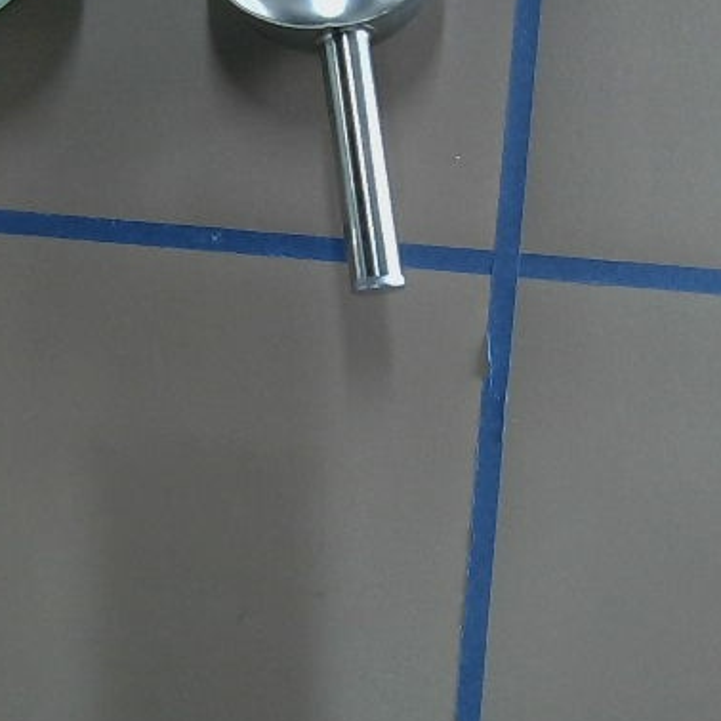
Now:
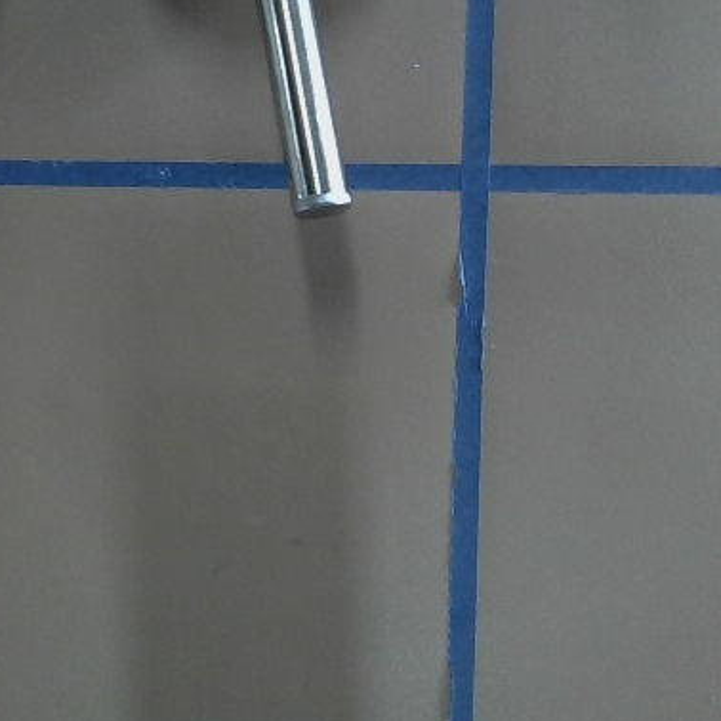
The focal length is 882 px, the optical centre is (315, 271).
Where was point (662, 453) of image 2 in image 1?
[663, 527]
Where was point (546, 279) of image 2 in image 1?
[565, 361]
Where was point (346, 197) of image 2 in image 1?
[401, 280]
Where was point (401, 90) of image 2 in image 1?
[443, 179]
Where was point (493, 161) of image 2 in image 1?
[523, 249]
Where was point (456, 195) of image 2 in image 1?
[488, 278]
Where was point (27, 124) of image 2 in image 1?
[89, 183]
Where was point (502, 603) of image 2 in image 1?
[509, 662]
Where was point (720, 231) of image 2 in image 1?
out of view
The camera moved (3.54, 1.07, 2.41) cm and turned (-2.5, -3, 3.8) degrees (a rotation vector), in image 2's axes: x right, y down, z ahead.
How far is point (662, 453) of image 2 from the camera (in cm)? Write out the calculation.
In image 1: (663, 527)
Lens distortion: small
With the camera's turn undone = (663, 527) rotated by (2.5, 3, -3.8) degrees = (729, 466)
Disparity in x = 729 - 662 = 67 px
Pixels from centre = 729 - 315 = 414 px
Depth = (focal length · move right - pixels from centre · move ahead) / disparity = (882 · 3.54 - 414 · 2.41) / 67 = (3122.28 - 997.74) / 67 = 2124.54 / 67 = 31.7 cm
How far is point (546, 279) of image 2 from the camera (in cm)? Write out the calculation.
In image 1: (565, 361)
Lens distortion: small
With the camera's turn undone = (565, 361) rotated by (2.5, 3, -3.8) degrees = (619, 305)
Disparity in x = 619 - 546 = 73 px
Pixels from centre = 619 - 315 = 304 px
Depth = (focal length · move right - pixels from centre · move ahead) / disparity = (882 · 3.54 - 304 · 2.41) / 73 = (3122.28 - 732.64) / 73 = 2389.64 / 73 = 32.7 cm
